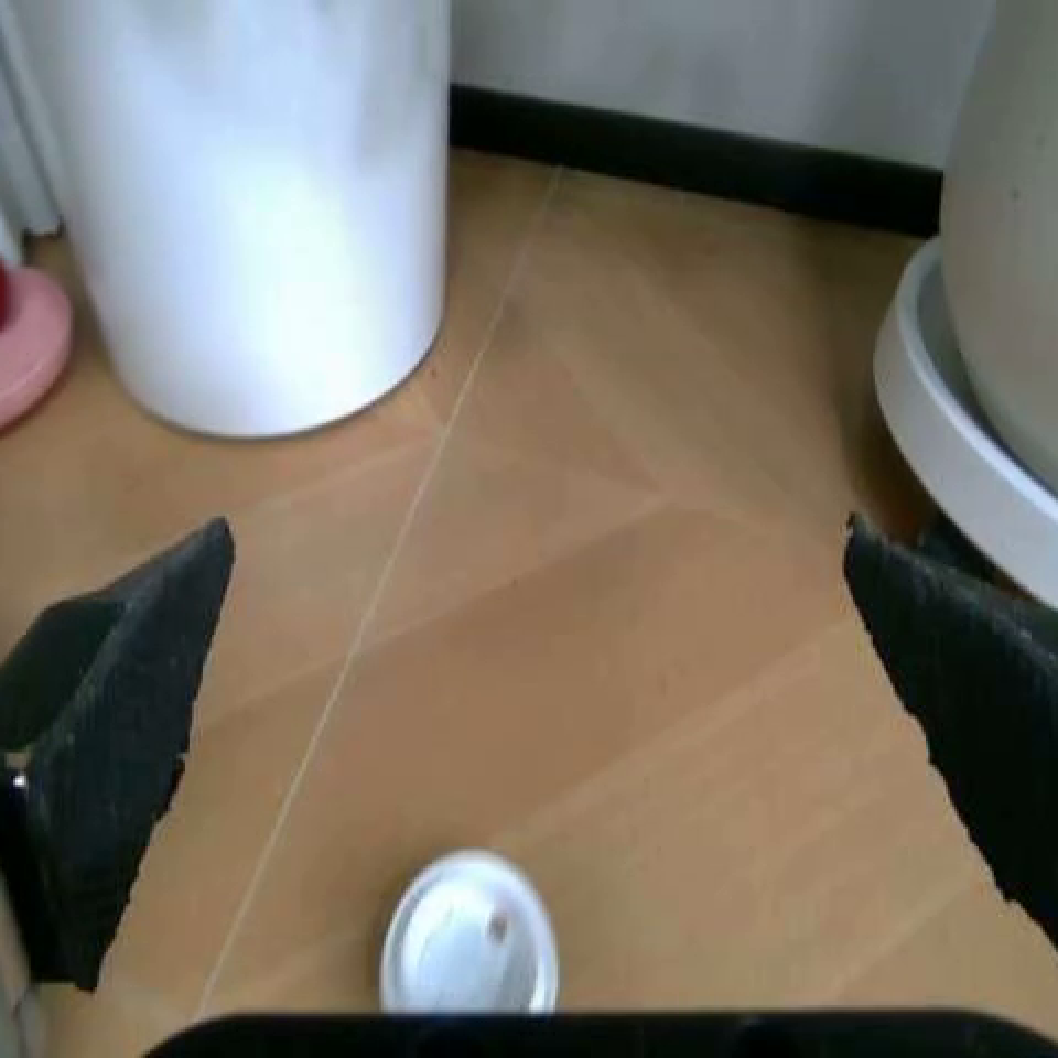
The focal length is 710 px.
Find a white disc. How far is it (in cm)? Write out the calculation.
Location: (474, 935)
Endpoints: (386, 931), (552, 931)
Apparent size = 552 - 386 = 166 px
Real size ≈ 9.7 cm
Distance from the camera = focal length × real size / apparent size = 710 × 9.7 / 166 = 41.5 cm
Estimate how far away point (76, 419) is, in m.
0.672
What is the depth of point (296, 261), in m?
0.563
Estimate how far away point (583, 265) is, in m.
0.818
